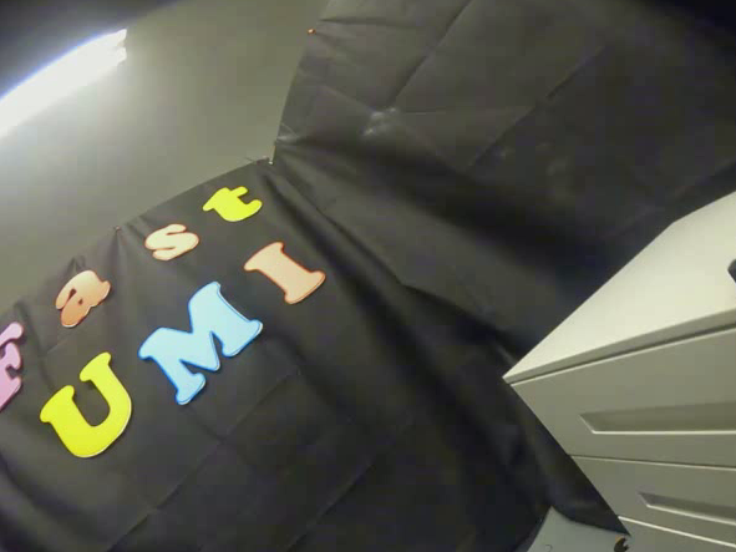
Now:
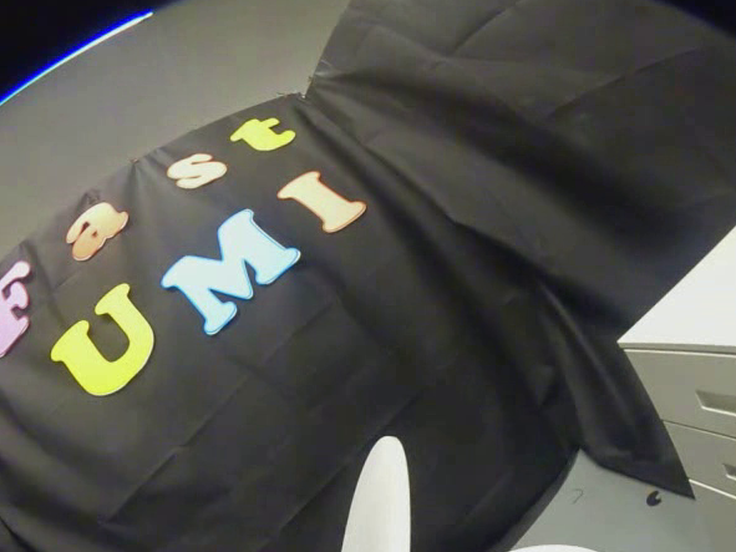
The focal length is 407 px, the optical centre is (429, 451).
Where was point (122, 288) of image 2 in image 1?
[104, 356]
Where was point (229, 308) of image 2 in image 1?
[199, 379]
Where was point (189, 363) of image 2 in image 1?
[163, 431]
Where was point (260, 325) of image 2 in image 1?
[227, 396]
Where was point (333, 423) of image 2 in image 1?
[296, 488]
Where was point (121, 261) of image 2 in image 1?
[103, 330]
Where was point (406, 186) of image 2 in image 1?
[361, 251]
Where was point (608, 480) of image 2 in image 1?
[577, 533]
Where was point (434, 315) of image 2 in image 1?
[391, 380]
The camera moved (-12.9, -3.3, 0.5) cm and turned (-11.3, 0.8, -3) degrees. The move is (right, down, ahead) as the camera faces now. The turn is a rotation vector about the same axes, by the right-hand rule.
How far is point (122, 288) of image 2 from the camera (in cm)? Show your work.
Match in image 1: (104, 356)
Lens distortion: too large to triangulate
Estimated depth: about 90.8 cm
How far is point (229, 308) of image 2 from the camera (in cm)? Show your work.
Match in image 1: (199, 379)
Lens distortion: too large to triangulate
Estimated depth: about 101.4 cm
